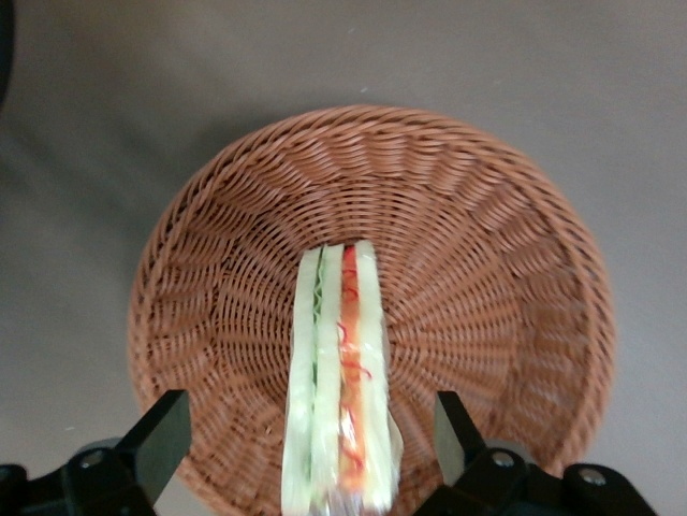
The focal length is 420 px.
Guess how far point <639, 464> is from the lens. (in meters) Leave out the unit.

0.315

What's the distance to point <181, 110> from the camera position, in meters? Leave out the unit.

0.285

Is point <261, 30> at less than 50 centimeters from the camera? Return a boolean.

true

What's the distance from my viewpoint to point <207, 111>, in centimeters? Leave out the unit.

28.5

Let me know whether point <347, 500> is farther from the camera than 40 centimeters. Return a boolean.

false

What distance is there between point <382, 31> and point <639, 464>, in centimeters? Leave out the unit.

36.7

